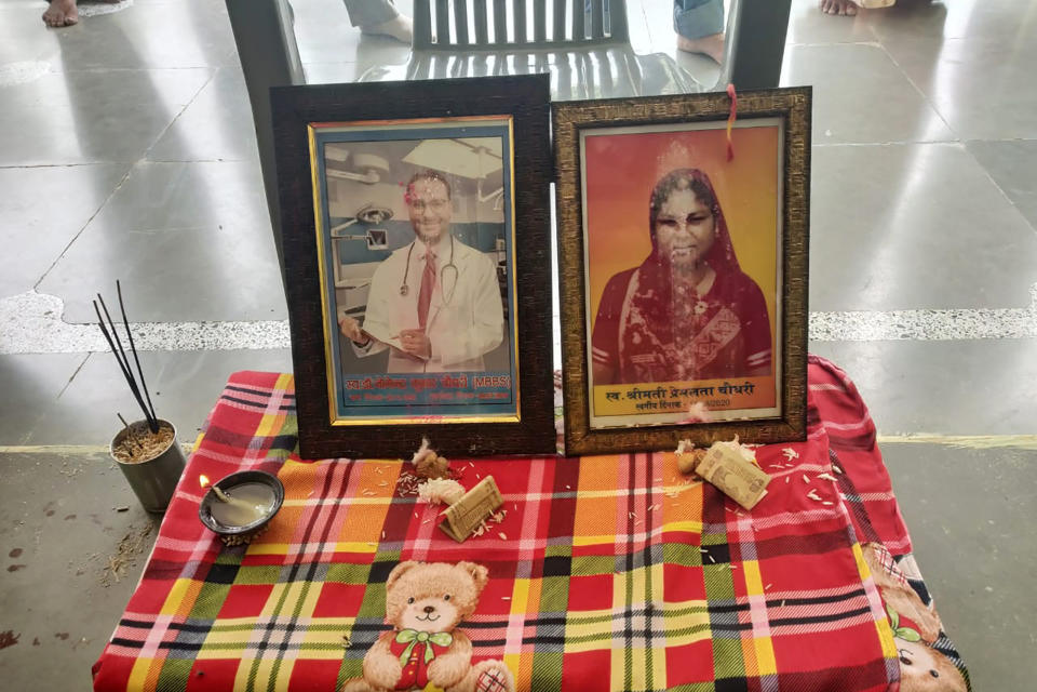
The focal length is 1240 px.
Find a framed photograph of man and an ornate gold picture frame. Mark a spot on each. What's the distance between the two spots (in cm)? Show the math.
Framed photograph of man: pixel (419, 265), depth ~ 131.4 cm
Ornate gold picture frame: pixel (683, 269), depth ~ 131.5 cm
Difference in the image plane ~ 27.9 cm
Depth difference = 131.5 - 131.4 = 0.1 cm
Distance = sqrt(difference in the image plane**2 + depth difference**2) = sqrt(27.9**2 + 0.1**2) = 27.9 cm
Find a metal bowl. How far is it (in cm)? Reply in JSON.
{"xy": [229, 488], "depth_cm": 133.0}
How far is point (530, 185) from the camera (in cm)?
128.5
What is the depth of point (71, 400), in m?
1.90
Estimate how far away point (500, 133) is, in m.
1.28
